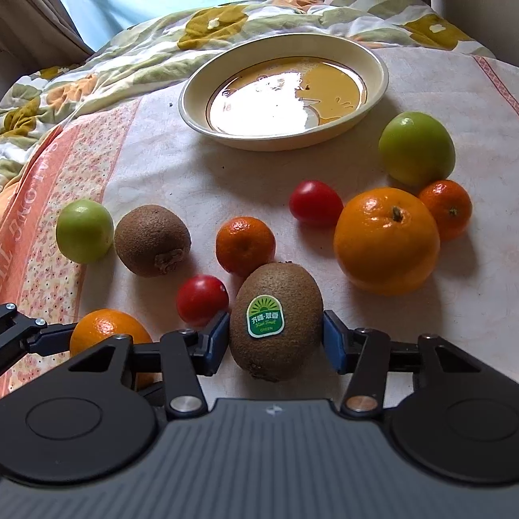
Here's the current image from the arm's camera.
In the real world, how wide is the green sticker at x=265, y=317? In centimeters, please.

1.6

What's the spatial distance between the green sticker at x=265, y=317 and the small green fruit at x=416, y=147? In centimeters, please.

14.3

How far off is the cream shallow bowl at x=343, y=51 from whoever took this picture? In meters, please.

0.270

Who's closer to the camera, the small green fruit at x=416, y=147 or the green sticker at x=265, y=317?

green sticker

